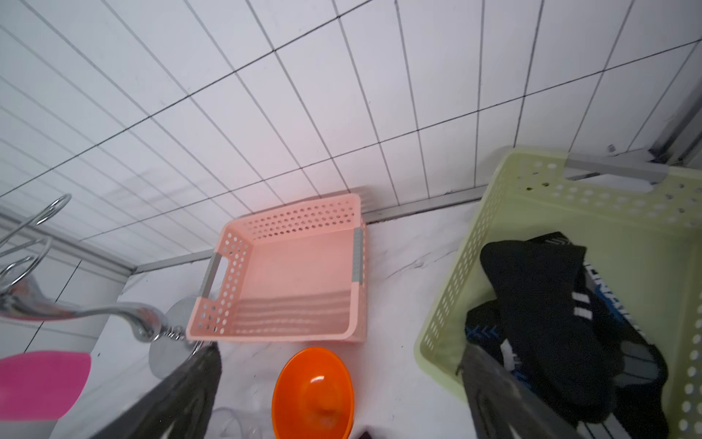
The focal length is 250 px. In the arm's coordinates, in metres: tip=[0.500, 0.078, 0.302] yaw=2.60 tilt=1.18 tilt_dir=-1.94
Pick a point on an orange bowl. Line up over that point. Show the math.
Orange bowl: at (313, 392)
Spot straight below the gripper: (429, 409)
Error right in the image ~ -0.149 m
Error up in the image ~ 0.018 m
Image right, in the arm's axes = (cos(yaw), sin(yaw)) = (cos(2.60), sin(2.60)) = (-0.857, 0.516)
Image up, in the arm's axes = (-sin(yaw), cos(yaw)) = (-0.516, -0.857)
Move = error right * image right + error up * image up = -0.149 * (-0.857, 0.516) + 0.018 * (-0.516, -0.857) = (0.118, -0.092) m
Target = tip + move = (0.500, 0.078) + (0.118, -0.092) = (0.618, -0.014) m
Distance to move = sqrt(0.118**2 + (-0.092)**2) = 0.150 m
Lined up before moving (within 0.02 m)? 0.150 >= 0.02, so no
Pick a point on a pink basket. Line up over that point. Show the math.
Pink basket: at (300, 218)
Spot straight below the gripper: (429, 409)
Error right in the image ~ -0.174 m
Error up in the image ~ 0.275 m
Image right, in the arm's axes = (cos(yaw), sin(yaw)) = (cos(2.60), sin(2.60)) = (-0.857, 0.516)
Image up, in the arm's axes = (-sin(yaw), cos(yaw)) = (-0.516, -0.857)
Move = error right * image right + error up * image up = -0.174 * (-0.857, 0.516) + 0.275 * (-0.516, -0.857) = (0.007, -0.325) m
Target = tip + move = (0.500, 0.078) + (0.007, -0.325) = (0.507, -0.247) m
Distance to move = sqrt(0.007**2 + (-0.325)**2) = 0.325 m
Lined up before moving (within 0.02 m)? 0.325 >= 0.02, so no
